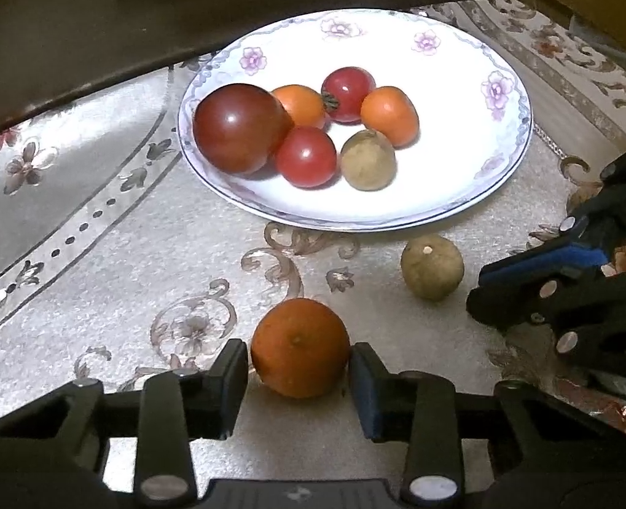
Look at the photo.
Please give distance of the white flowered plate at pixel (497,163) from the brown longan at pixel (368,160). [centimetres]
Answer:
roughly 6 centimetres
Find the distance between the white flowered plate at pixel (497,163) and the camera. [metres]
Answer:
roughly 0.19 metres
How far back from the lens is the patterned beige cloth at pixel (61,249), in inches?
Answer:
roughly 8 inches
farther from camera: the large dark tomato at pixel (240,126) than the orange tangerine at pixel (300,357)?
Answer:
yes
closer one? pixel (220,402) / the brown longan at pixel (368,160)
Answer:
pixel (220,402)
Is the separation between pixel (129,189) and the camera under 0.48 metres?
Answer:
yes
